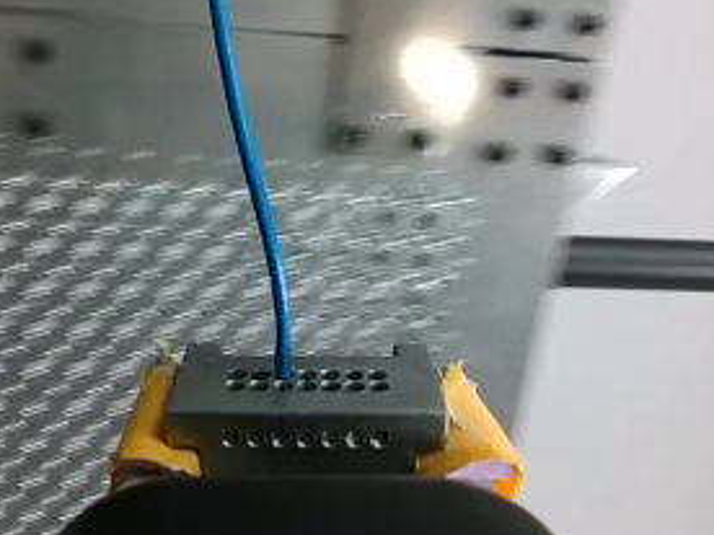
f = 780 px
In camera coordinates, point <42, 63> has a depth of 32 centimeters.
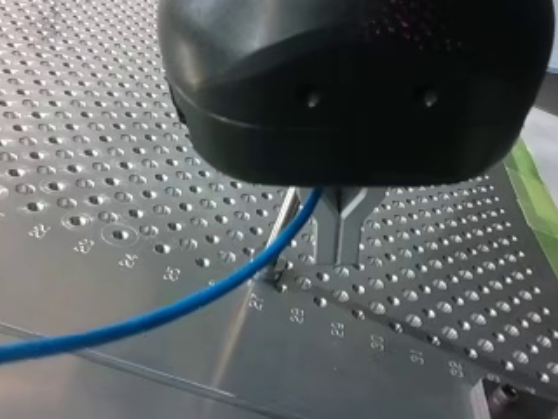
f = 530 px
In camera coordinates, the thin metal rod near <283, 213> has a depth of 24 centimeters.
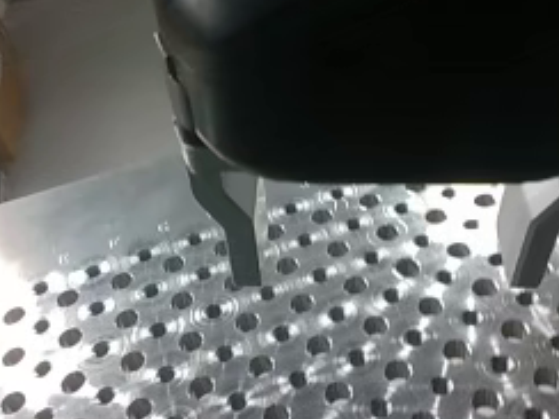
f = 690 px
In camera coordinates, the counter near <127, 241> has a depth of 29 centimeters.
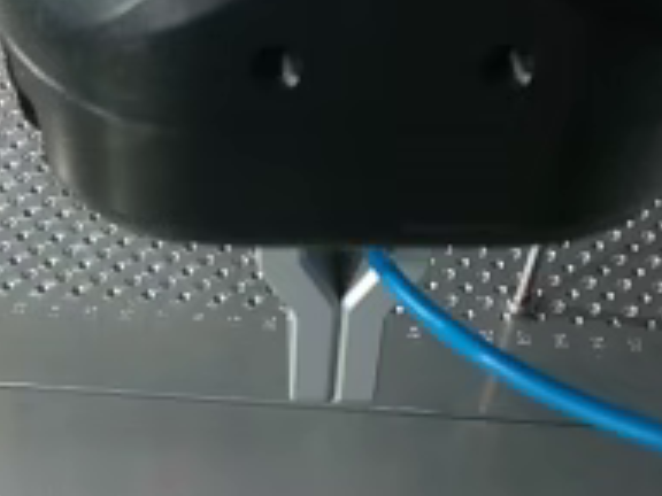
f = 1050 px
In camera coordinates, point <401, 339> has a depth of 58 centimeters.
